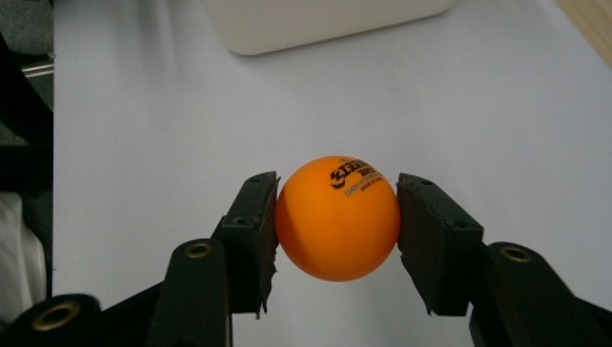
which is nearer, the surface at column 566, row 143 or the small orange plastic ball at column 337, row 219 Weighing the surface at column 566, row 143 against the small orange plastic ball at column 337, row 219 for camera distance, the nearer is the small orange plastic ball at column 337, row 219.
